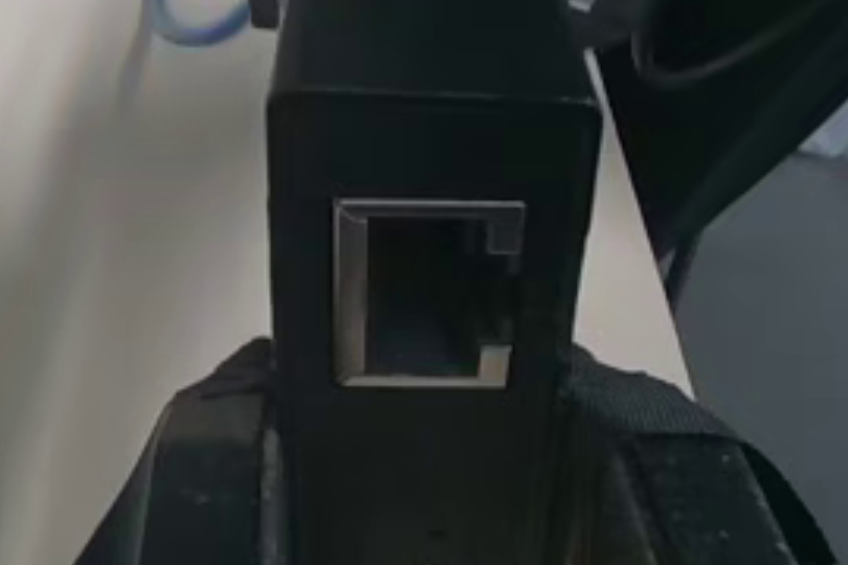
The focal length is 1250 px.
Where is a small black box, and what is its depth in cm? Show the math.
Location: (431, 105)
Edge pixels: (274, 293), (576, 293)
Span in pixels = 576 - 274 = 302 px
Physical span ~ 1.9 cm
Depth = focal length * physical span / span in pixels = 1250 * 1.9 / 302 = 7.9 cm
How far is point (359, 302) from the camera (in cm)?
8.1
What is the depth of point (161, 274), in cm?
27.0
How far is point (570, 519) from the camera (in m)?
0.084
